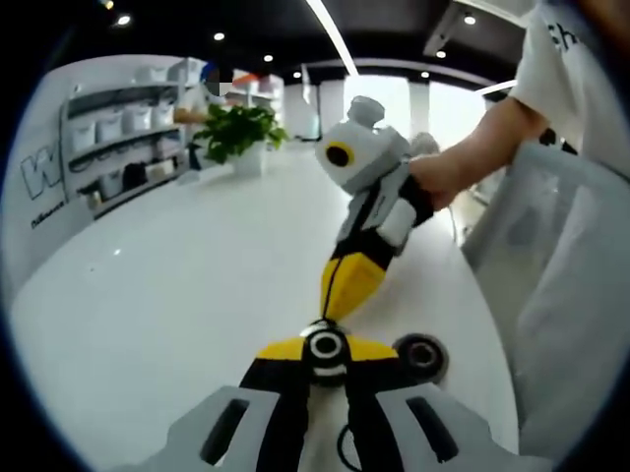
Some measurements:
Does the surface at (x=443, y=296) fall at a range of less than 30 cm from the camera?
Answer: yes
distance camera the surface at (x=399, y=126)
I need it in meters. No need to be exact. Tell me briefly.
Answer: Along the camera's viewing axis, the surface at (x=399, y=126) is 4.19 m out.
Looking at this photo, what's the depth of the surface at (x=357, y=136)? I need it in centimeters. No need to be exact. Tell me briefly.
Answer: Relative to the camera, the surface at (x=357, y=136) sits at a depth of 16 cm.
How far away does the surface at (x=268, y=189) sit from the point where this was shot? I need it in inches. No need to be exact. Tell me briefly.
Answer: Measured from the camera, the surface at (x=268, y=189) is 21 in away.
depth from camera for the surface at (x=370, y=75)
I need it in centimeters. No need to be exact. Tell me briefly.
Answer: In this image, the depth of the surface at (x=370, y=75) is roughly 378 cm.
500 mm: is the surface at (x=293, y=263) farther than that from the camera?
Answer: no
